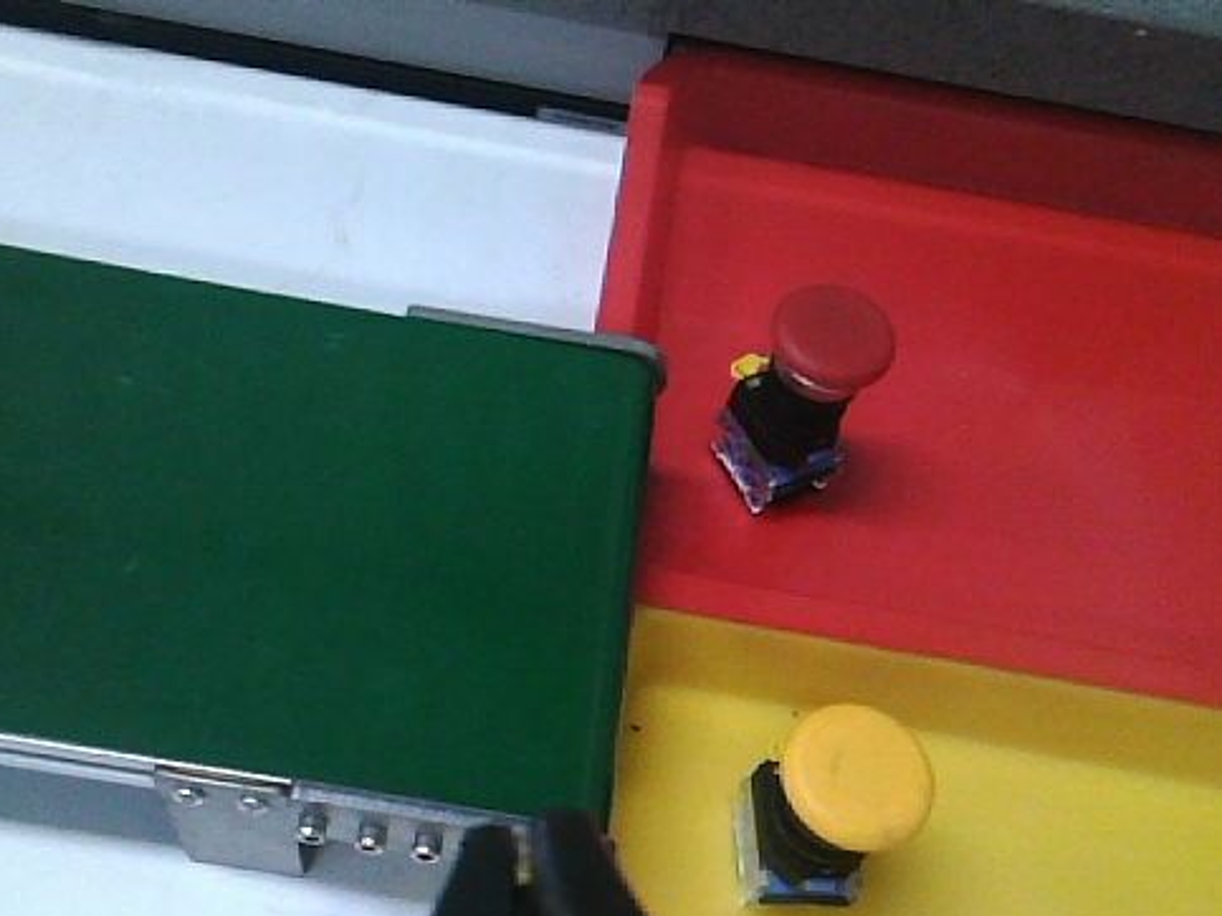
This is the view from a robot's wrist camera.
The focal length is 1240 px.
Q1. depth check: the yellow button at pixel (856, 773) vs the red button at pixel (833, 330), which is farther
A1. the red button

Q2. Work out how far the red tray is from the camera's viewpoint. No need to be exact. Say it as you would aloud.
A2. eighteen inches

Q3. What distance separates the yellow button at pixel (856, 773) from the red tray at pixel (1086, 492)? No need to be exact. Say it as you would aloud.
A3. eight inches

